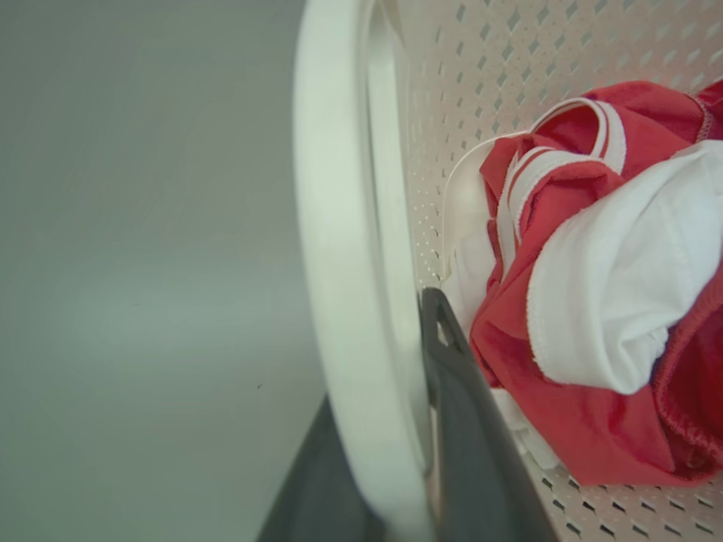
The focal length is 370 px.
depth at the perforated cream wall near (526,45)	16.0 cm.
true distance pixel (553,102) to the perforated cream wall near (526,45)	3.8 cm.
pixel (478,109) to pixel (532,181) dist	5.9 cm.
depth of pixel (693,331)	11.7 cm.
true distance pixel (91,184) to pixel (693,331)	44.7 cm.
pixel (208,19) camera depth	36.6 cm.
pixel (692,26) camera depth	15.5 cm.
